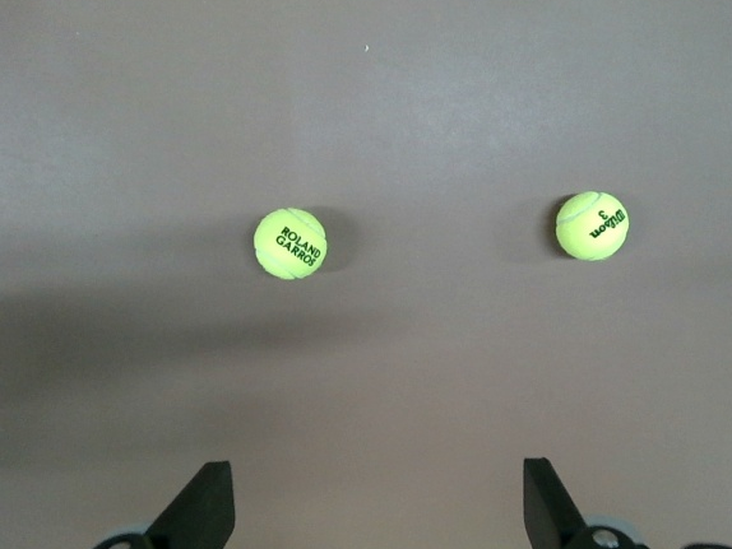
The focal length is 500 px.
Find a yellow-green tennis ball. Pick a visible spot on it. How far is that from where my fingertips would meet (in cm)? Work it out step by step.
Where the fingertips would meet: pixel (378, 468), depth ≈ 16.4 cm
Yellow-green tennis ball: pixel (593, 222), depth ≈ 46.3 cm
Ahead = object depth - fingertip depth = 46.3 - 16.4 = 29.9 cm
Right of the fingertips ≈ 18.3 cm
Down from the fingertips ≈ -12.2 cm
Distance = √(ahead² + right² + down²) = √(29.9² + 18.3² + (-12.2)²) = 37.1 cm
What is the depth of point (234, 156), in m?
0.482
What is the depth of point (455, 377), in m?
0.557
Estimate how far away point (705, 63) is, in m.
0.491
